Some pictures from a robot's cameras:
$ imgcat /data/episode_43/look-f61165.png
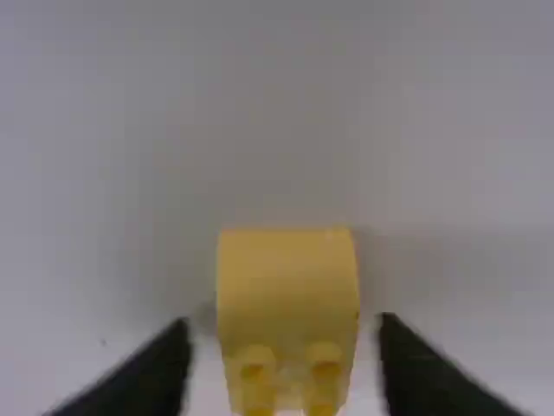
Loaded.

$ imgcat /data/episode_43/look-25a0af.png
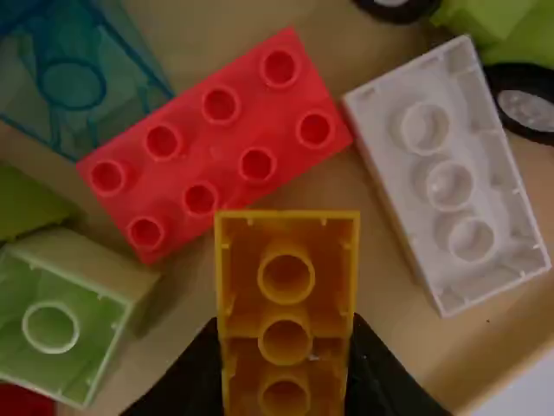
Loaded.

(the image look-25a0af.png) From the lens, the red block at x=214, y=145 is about 8.3 centimetres away.
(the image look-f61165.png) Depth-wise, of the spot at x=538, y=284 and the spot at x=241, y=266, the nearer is the spot at x=241, y=266.
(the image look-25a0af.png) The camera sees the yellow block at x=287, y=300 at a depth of 7.9 centimetres.
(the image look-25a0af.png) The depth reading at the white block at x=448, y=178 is 8.4 centimetres.
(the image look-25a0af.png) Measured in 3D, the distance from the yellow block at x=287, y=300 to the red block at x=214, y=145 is 4.1 centimetres.
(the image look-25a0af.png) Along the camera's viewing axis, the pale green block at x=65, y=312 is 7.7 centimetres out.
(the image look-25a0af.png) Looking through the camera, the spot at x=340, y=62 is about 8.9 centimetres away.
